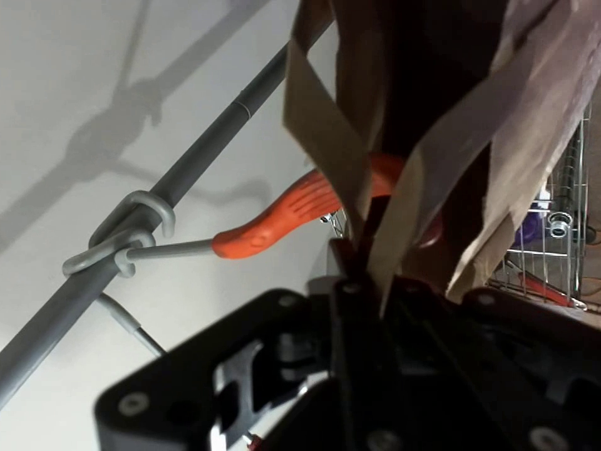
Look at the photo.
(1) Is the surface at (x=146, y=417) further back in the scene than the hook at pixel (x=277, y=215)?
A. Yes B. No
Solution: B. No
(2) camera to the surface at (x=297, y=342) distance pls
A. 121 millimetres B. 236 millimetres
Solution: A. 121 millimetres
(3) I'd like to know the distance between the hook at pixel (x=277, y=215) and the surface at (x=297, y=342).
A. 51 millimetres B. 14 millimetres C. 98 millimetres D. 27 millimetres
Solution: C. 98 millimetres
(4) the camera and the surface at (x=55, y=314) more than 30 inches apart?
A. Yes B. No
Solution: B. No
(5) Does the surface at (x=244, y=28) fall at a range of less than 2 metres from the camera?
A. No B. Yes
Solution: B. Yes
